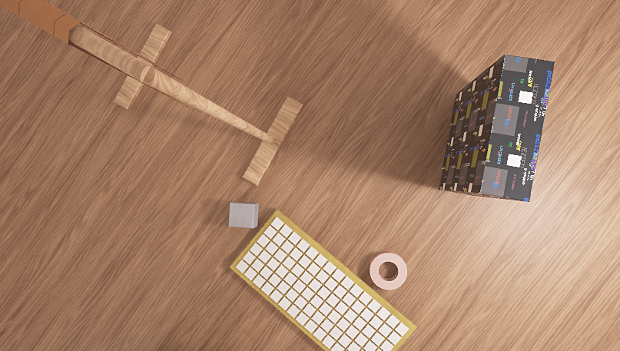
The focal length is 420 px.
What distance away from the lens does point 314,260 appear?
0.70 metres

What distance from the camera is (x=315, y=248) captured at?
0.71m

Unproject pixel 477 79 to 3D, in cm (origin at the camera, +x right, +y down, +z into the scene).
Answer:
(23.0, -13.2, 58.0)

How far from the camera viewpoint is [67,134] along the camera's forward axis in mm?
767

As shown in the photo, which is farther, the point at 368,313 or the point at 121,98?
the point at 121,98

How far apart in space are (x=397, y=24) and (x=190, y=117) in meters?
0.39

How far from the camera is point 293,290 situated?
707 mm

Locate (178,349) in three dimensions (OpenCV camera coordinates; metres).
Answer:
(-0.231, 0.307, 0.741)

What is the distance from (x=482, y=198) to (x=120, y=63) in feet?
1.97

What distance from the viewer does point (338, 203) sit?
71.9 centimetres

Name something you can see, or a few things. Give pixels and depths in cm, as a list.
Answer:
- block [243,214]: 69.7 cm
- keyboard [319,293]: 70.2 cm
- box [498,130]: 48.1 cm

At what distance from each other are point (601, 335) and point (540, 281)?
0.404 feet

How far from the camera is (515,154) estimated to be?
1.570ft

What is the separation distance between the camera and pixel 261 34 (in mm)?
736

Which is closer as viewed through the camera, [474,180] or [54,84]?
[474,180]

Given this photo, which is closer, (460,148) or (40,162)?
(460,148)

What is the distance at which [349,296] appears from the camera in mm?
698

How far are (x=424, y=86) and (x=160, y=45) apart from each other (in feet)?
1.52
